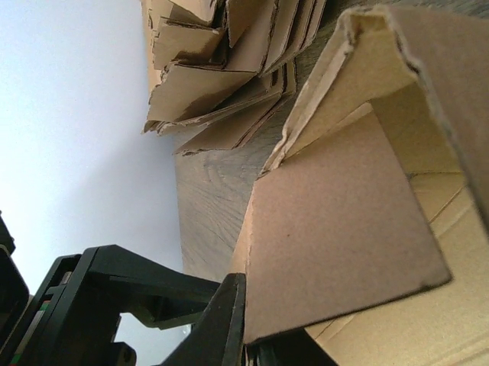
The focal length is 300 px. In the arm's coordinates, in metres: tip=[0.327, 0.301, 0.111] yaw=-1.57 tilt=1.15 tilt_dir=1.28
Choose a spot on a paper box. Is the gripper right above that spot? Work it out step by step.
Paper box: at (364, 234)
Where the gripper would land: (458, 239)
Offset right in the image ≈ 0.034 m (as if seen from straight overhead; perspective puts the point's pixel left of the landing spot)
Offset up in the image ≈ 0.028 m
Image right, in the arm's axes = (cos(yaw), sin(yaw)) = (cos(-1.57), sin(-1.57)) = (0.001, -1.000)
Image up, in the arm's axes = (-sin(yaw), cos(yaw)) = (1.000, 0.001)
Move = offset right * image right + offset up * image up = 0.034 * (0.001, -1.000) + 0.028 * (1.000, 0.001) = (0.028, -0.034) m
Goal = tip + move = (0.327, 0.301) + (0.028, -0.034) = (0.355, 0.267) m
Length of the move = sqrt(0.028^2 + (-0.034)^2) = 0.044 m
Lined up (within 0.02 m)? 0.044 >= 0.02, so no
